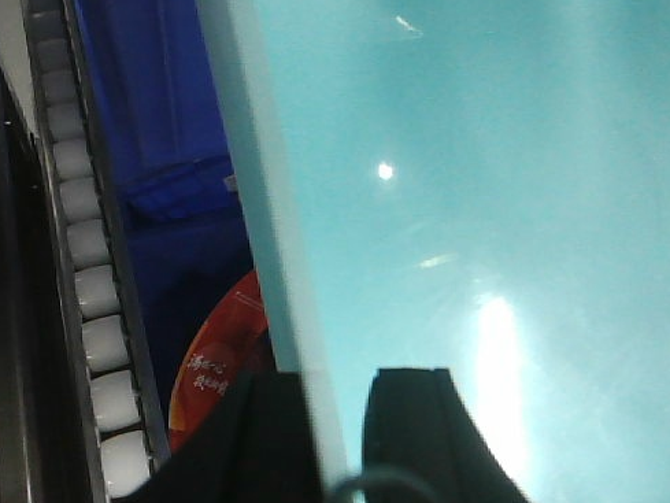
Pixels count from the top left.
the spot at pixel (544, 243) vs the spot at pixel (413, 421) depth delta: 125 millimetres.
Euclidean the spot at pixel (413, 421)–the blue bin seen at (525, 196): 142 millimetres.
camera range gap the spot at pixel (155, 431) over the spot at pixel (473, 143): 175 millimetres.
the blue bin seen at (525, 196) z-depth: 222 millimetres.
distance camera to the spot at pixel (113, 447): 393 millimetres.
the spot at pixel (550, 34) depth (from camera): 231 millimetres.
